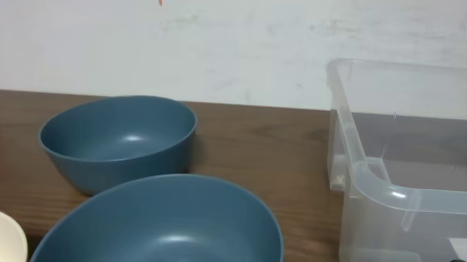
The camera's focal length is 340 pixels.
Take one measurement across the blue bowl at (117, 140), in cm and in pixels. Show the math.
Physical size ≈ 15.7 cm
Edges: (52, 158), (196, 121)
Apparent size = √((196 − 52)² + (158 − 121)²) = 149 px
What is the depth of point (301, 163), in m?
0.461
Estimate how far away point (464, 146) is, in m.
0.448
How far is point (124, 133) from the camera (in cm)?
46.6
